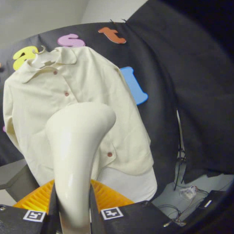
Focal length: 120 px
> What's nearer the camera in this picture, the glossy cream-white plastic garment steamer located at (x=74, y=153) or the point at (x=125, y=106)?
The glossy cream-white plastic garment steamer located at (x=74, y=153) is closest.
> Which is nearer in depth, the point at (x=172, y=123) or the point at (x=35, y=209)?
The point at (x=35, y=209), I think.
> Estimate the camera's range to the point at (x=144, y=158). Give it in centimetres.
Looks like 40.4 cm.
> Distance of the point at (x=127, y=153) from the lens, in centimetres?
It's about 39.0 cm away.
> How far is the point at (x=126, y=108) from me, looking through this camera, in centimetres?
Somewhere near 42.0 cm.
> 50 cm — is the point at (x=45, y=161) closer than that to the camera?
yes
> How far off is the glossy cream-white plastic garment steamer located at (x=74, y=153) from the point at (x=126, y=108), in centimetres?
Estimated: 33.1 cm.
